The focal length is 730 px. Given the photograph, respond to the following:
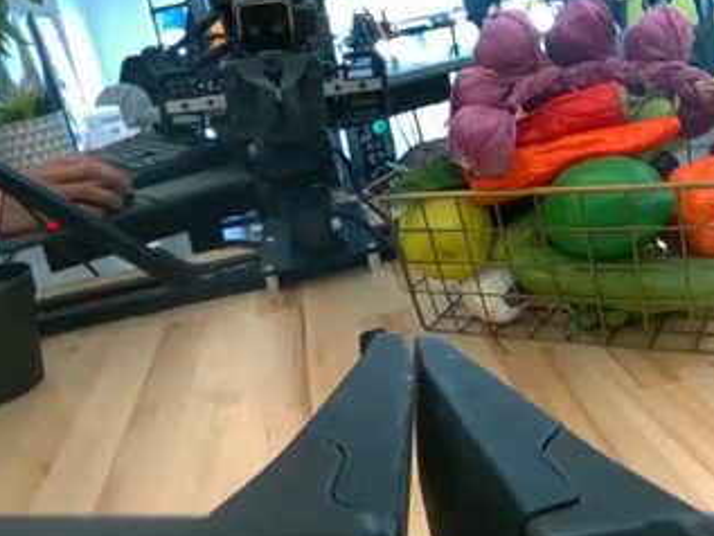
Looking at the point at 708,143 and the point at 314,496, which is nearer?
the point at 314,496

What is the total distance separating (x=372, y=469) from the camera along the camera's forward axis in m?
0.066

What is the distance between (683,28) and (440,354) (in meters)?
0.517

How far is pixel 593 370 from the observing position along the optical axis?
48.8cm

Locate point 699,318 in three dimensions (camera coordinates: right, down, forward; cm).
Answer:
(23.7, 3.5, 50.7)

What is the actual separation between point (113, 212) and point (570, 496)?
38.76 inches

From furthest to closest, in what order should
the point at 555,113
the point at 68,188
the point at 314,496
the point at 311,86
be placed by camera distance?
the point at 68,188, the point at 311,86, the point at 555,113, the point at 314,496

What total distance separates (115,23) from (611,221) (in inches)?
191.88

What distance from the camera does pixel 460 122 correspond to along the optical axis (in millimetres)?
482

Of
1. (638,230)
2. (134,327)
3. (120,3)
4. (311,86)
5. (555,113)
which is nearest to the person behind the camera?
(638,230)

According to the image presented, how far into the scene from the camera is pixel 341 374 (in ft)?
1.815

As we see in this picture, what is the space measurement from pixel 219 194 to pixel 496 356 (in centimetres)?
59.9

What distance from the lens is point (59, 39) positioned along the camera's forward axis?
4656 millimetres

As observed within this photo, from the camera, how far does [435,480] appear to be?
3.56 inches

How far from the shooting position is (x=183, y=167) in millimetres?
1128

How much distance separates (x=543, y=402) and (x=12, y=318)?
0.431 m

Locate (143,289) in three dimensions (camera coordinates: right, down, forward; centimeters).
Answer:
(-23.5, 2.3, 79.8)

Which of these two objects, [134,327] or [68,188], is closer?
[134,327]

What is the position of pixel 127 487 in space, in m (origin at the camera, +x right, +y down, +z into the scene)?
(-0.145, 0.139, 0.464)

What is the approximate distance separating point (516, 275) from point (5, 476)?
1.260 ft

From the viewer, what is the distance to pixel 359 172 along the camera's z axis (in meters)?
0.779

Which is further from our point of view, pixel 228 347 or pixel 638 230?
pixel 228 347

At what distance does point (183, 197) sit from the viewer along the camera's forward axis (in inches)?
39.67
